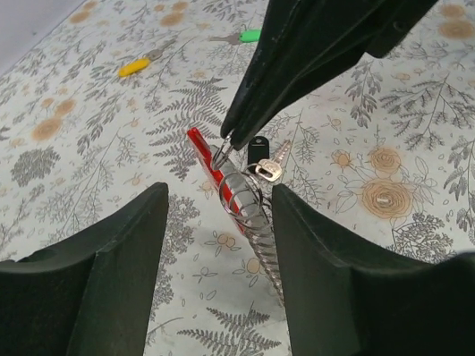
how much further does the gripper need to advance to be level with the yellow key @ (139, 64)
Tell me briefly.
The yellow key @ (139, 64): 12.8 in.
Are my finger tips less than 10 in off from the small silver metal key @ (269, 168)? Answer yes or no.
yes
lateral delta fingertips to the yellow key @ (139, 64)
Tell me briefly.
From here, 4.7 in left.
